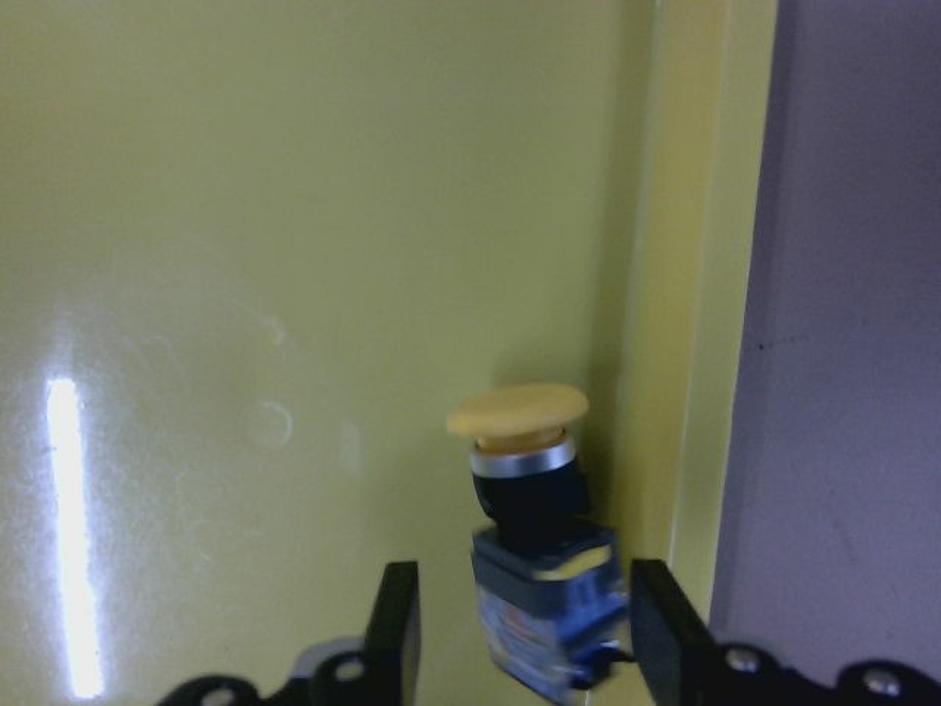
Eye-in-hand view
camera image wise should i go up or down to be aiming at the yellow button seen at [521, 411]
Answer: up
How far must the jaws travel forward to reach the level of the yellow button seen at [521, 411]? Use mm. No need to be exact.
Answer: 25 millimetres
